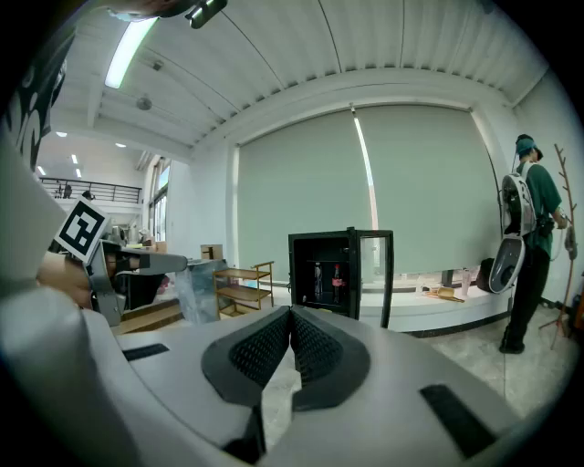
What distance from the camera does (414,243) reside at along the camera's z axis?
1087 millimetres

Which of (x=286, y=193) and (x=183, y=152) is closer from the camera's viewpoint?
(x=286, y=193)

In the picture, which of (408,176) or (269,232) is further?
(269,232)

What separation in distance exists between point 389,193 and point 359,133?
2.551 ft

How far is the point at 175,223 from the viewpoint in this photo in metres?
2.44

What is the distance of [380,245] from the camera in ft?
2.47

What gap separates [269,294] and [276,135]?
2066mm

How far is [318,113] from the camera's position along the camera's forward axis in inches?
55.65

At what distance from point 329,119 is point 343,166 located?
699mm

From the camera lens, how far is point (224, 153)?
1819 millimetres

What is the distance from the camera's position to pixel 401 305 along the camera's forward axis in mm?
958

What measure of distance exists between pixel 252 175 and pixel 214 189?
62.9 centimetres

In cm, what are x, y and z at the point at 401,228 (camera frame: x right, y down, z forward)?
(105.1, -6.6, 114.2)

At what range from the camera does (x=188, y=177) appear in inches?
88.50

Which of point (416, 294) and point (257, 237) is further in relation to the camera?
point (257, 237)

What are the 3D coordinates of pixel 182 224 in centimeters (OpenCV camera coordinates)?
(-220.2, -20.7, 229.5)

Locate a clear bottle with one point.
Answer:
(318, 281)

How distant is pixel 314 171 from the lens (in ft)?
4.85
